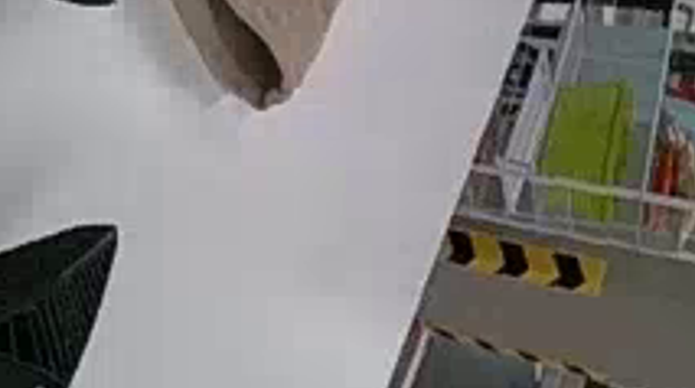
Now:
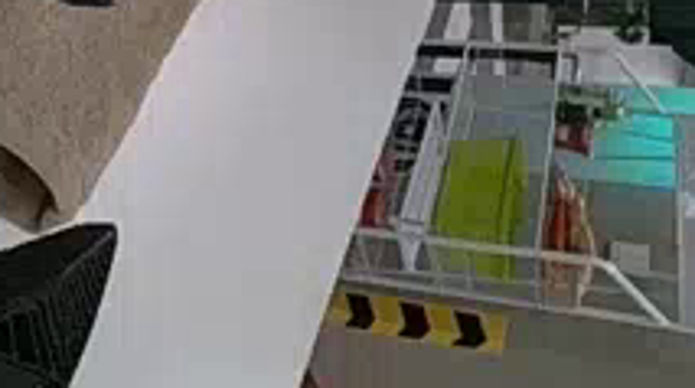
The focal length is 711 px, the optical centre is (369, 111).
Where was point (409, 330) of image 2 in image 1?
[508, 268]
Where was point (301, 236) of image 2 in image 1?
[435, 145]
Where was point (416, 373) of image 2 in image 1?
[513, 311]
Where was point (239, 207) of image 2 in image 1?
[389, 110]
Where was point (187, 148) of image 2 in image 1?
[353, 54]
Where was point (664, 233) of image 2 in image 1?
out of view
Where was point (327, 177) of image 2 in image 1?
[457, 96]
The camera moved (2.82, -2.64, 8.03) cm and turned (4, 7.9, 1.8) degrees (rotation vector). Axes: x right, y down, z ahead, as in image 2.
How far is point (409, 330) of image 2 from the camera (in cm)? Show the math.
Match in image 1: (508, 268)
Lens distortion: small
Corrected for the turn = (508, 268) rotated by (-4, -7.9, -1.8) degrees = (415, 315)
Parallax in y = 315 − 330 = -15 px
Pixels from centre = 315 − 111 = 204 px
Depth = (focal length × move down − pixels from centre × move ahead) ÷ parallax = (711 × (-2.64) − 204 × 8.03) ÷ (-15) = (-1877.04 − 1638.12) ÷ (-15) = -3515.16 ÷ (-15) = 234.3 cm
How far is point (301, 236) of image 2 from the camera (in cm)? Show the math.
Match in image 1: (435, 145)
Lens distortion: small
Corrected for the turn = (435, 145) rotated by (-4, -7.9, -1.8) degrees = (339, 194)
Parallax in y = 194 − 236 = -42 px
Pixels from centre = 194 − 111 = 83 px
Depth = (focal length × move down − pixels from centre × move ahead) ÷ parallax = (711 × (-2.64) − 83 × 8.03) ÷ (-42) = (-1877.04 − 666.49) ÷ (-42) = -2543.53 ÷ (-42) = 60.6 cm
